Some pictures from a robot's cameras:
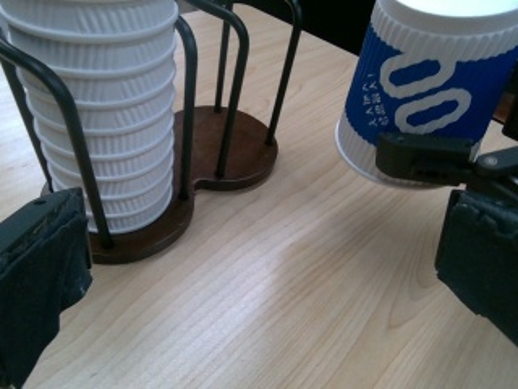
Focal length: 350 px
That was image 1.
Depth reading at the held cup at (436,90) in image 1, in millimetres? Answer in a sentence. From where the picture was taken, the held cup at (436,90) in image 1 is about 157 mm away.
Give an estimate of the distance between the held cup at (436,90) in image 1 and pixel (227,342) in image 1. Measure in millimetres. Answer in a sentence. The estimated distance from pixel (227,342) in image 1 to the held cup at (436,90) in image 1 is 164 mm.
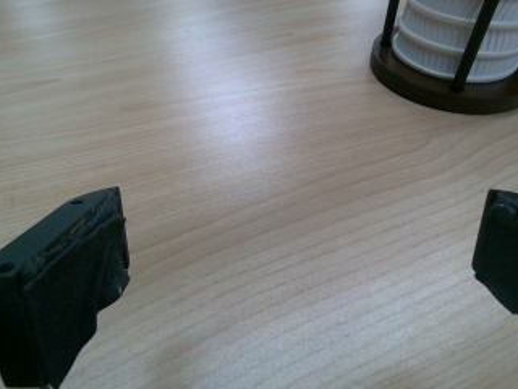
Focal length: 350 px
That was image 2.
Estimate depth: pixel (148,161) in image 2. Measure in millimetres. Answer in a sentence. From the lens, pixel (148,161) in image 2 is about 180 mm away.
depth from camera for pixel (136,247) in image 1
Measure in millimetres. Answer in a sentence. Measured from the camera, pixel (136,247) in image 1 is 218 mm away.
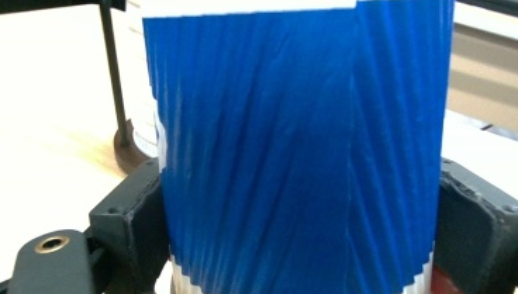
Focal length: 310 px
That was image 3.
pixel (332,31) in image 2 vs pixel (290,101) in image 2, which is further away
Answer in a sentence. For pixel (332,31) in image 2 versus pixel (290,101) in image 2, the deeper object is pixel (332,31) in image 2.
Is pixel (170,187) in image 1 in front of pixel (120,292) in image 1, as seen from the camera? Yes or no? no
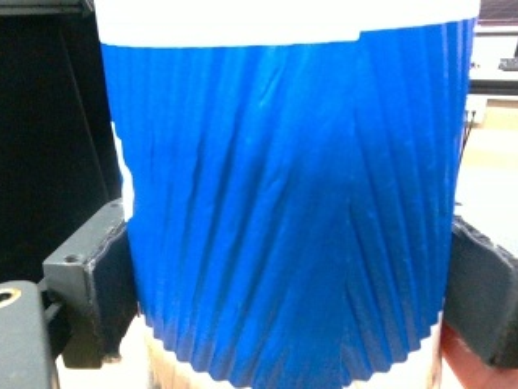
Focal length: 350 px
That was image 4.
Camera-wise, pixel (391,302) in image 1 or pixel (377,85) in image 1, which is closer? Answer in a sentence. Of pixel (391,302) in image 1 and pixel (377,85) in image 1, the camera is closer to pixel (377,85) in image 1.
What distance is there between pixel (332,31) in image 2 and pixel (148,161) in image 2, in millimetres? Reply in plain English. Straight-line distance, pixel (332,31) in image 2 to pixel (148,161) in image 2: 197 mm.
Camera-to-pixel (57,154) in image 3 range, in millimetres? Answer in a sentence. The picture puts pixel (57,154) in image 3 at a depth of 240 mm.
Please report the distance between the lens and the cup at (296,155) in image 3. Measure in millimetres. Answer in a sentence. In camera coordinates, the cup at (296,155) in image 3 has a depth of 43 mm.
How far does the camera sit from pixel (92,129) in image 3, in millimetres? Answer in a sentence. Measured from the camera, pixel (92,129) in image 3 is 274 mm away.
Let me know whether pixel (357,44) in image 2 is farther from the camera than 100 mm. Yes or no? yes
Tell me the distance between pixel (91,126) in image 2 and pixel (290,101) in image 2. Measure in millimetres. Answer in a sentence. The actual distance between pixel (91,126) in image 2 and pixel (290,101) in image 2 is close to 117 mm.
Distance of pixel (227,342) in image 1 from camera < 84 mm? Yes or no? no
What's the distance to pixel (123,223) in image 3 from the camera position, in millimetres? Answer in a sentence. The range from the camera to pixel (123,223) in image 3 is 59 mm.
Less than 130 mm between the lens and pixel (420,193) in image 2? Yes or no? no
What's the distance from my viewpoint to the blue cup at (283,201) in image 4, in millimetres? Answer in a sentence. The distance between the lens and the blue cup at (283,201) in image 4 is 50 mm.
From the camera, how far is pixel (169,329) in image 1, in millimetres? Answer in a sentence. Seen from the camera, pixel (169,329) in image 1 lies at a depth of 197 mm.
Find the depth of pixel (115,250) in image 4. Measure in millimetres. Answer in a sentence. The camera sees pixel (115,250) in image 4 at a depth of 72 mm.
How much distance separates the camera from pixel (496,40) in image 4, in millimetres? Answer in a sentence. The distance from the camera to pixel (496,40) in image 4 comes out to 1407 mm.
